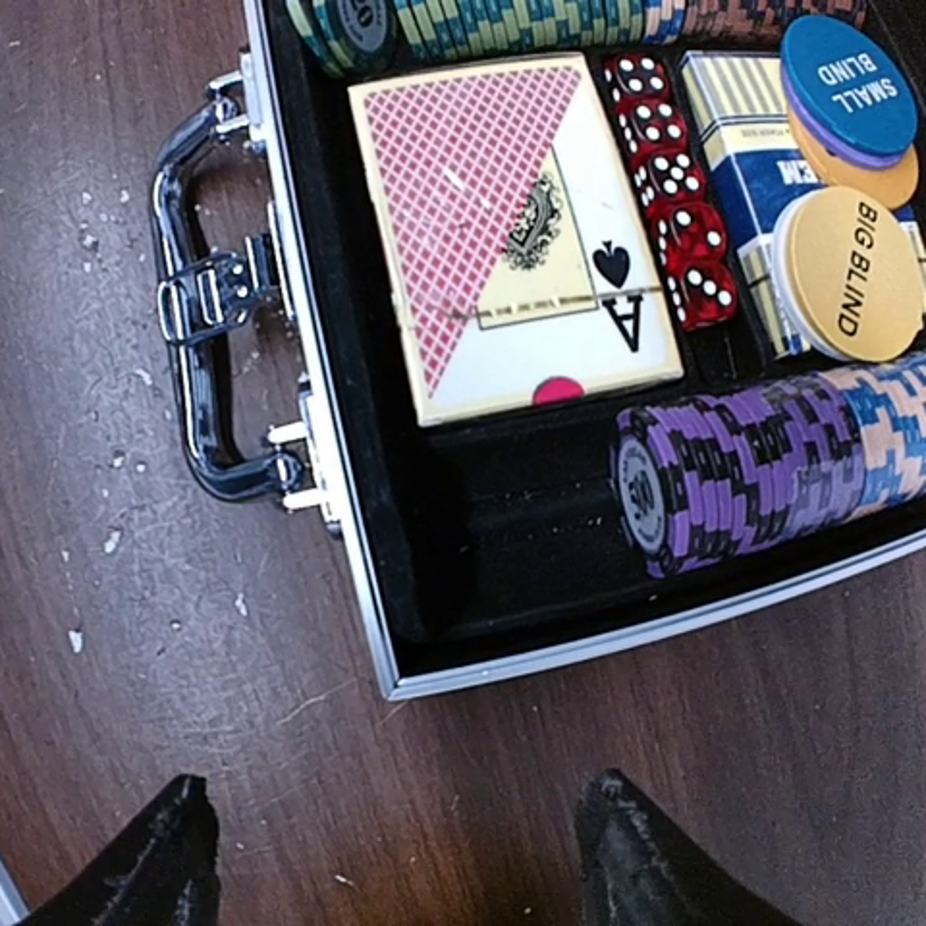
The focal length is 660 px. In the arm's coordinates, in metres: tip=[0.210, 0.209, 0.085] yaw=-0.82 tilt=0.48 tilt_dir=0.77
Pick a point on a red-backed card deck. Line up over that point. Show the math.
Red-backed card deck: at (504, 232)
Going straight down, the gripper lands at: (400, 683)
Error right in the image: about 0.027 m
Error up in the image: about 0.111 m
Image right, in the arm's axes = (cos(yaw), sin(yaw)) = (cos(-0.82), sin(-0.82)) = (0.682, -0.731)
Image up, in the arm's axes = (-sin(yaw), cos(yaw)) = (0.731, 0.682)
Move = error right * image right + error up * image up = 0.027 * (0.682, -0.731) + 0.111 * (0.731, 0.682) = (0.100, 0.056) m
Target = tip + move = (0.210, 0.209) + (0.100, 0.056) = (0.310, 0.265) m
Length of the move = sqrt(0.100^2 + 0.056^2) = 0.115 m
Lined up before moving (within 0.02 m)? 0.115 >= 0.02, so no
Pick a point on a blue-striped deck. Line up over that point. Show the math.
Blue-striped deck: at (745, 163)
Going straight down, the gripper lands at: (400, 683)
Error right in the image: about 0.095 m
Error up in the image: about 0.134 m
Image right, in the arm's axes = (cos(yaw), sin(yaw)) = (cos(-0.82), sin(-0.82)) = (0.682, -0.731)
Image up, in the arm's axes = (-sin(yaw), cos(yaw)) = (0.731, 0.682)
Move = error right * image right + error up * image up = 0.095 * (0.682, -0.731) + 0.134 * (0.731, 0.682) = (0.163, 0.022) m
Target = tip + move = (0.210, 0.209) + (0.163, 0.022) = (0.373, 0.231) m
Length of the move = sqrt(0.163^2 + 0.022^2) = 0.164 m
Lined up before moving (within 0.02 m)? 0.164 >= 0.02, so no
